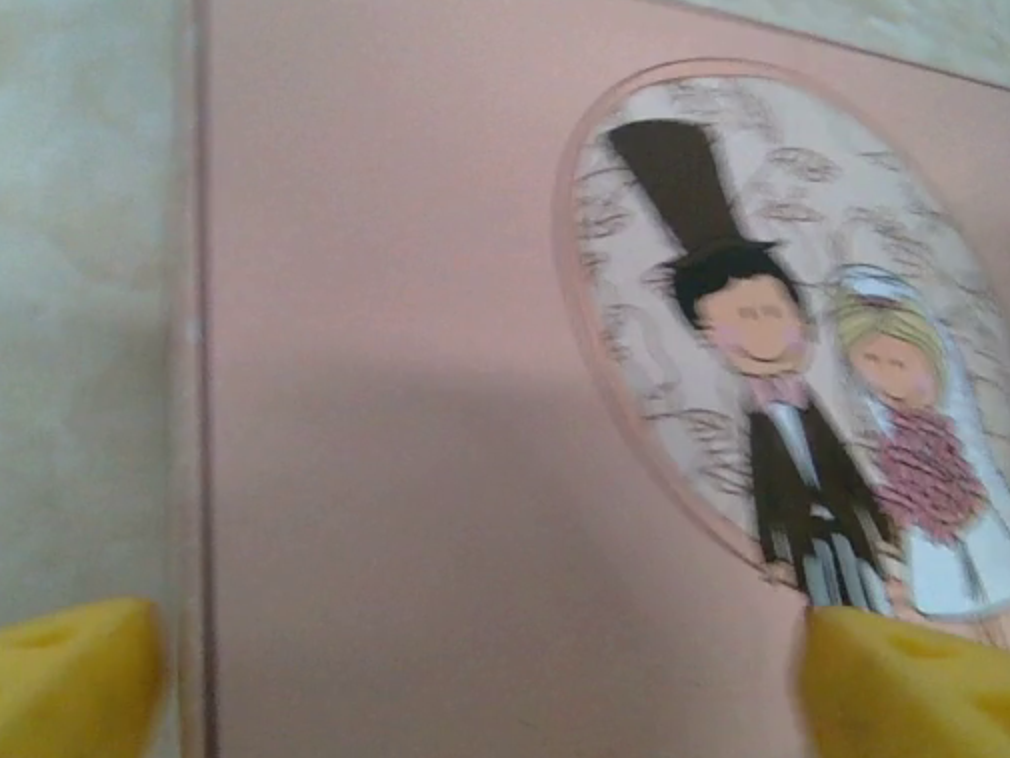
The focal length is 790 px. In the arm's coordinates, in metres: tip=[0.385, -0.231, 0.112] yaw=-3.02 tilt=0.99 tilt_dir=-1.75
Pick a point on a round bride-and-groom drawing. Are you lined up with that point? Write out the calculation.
Round bride-and-groom drawing: at (799, 321)
Spot straight below the gripper: (454, 650)
Error right in the picture ≈ 0.067 m
Error up in the picture ≈ 0.062 m
Picture right, in the arm's axes = (cos(yaw), sin(yaw)) = (cos(-3.02), sin(-3.02)) = (-0.993, -0.121)
Picture up, in the arm's axes = (-sin(yaw), cos(yaw)) = (0.121, -0.993)
Move = error right · picture right + error up · picture up = 0.067 · (-0.993, -0.121) + 0.062 · (0.121, -0.993) = (-0.059, -0.070) m
New position = tip + move = (0.385, -0.231) + (-0.059, -0.070) = (0.326, -0.301) m
Length of the move = √((-0.059)² + (-0.070)²) = 0.092 m
Lined up (within 0.02 m)? 0.092 ≥ 0.02, so no
